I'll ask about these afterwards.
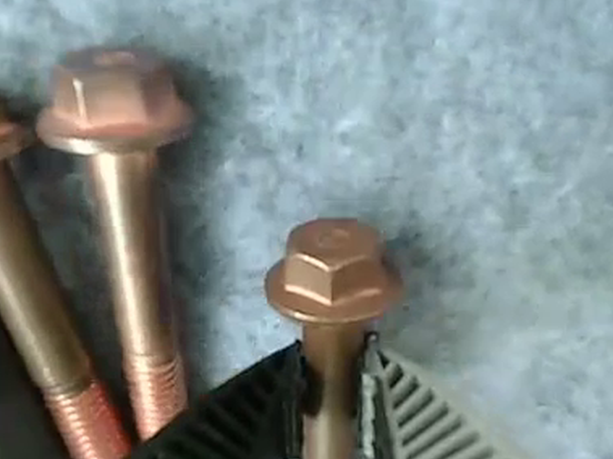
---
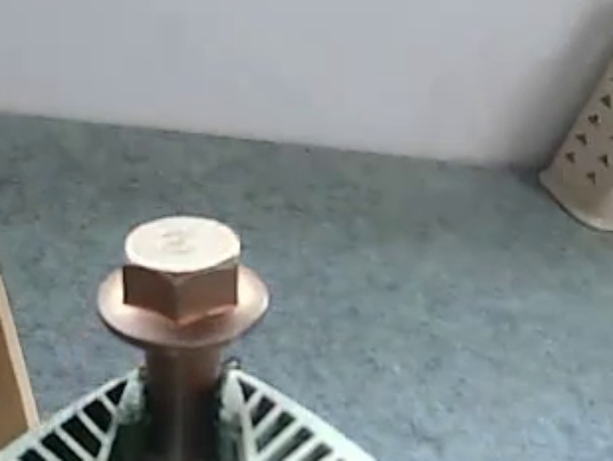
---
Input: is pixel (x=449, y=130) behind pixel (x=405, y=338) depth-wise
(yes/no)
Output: yes
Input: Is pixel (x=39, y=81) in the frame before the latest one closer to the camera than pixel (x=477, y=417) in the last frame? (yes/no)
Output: yes
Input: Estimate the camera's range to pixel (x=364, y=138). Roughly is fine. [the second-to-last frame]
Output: 11 centimeters
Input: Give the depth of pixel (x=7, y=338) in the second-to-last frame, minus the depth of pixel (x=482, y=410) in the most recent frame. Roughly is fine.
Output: -33 centimeters
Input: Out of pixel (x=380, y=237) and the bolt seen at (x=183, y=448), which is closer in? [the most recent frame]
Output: the bolt seen at (x=183, y=448)
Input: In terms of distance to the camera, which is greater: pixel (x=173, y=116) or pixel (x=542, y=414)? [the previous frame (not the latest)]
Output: pixel (x=542, y=414)
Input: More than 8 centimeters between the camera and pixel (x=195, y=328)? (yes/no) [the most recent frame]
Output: yes
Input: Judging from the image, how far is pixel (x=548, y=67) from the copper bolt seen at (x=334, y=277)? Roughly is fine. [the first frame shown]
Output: 4 centimeters
